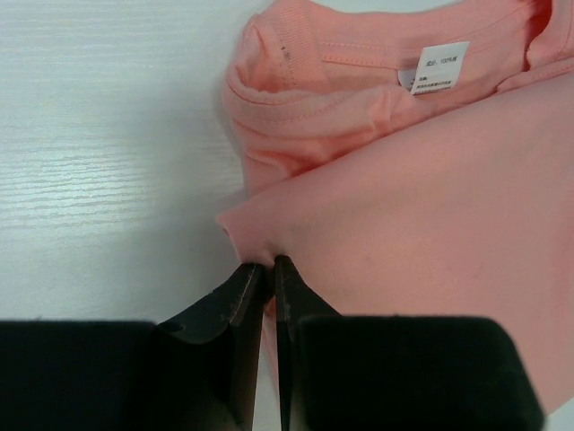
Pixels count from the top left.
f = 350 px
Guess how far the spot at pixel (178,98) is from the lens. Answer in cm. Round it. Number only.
15

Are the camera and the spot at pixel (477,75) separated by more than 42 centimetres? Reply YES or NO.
NO

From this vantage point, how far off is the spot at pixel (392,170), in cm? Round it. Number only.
15

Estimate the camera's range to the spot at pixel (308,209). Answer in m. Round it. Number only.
0.14

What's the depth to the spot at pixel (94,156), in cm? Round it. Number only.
14

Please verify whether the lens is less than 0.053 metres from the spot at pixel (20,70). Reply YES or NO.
NO

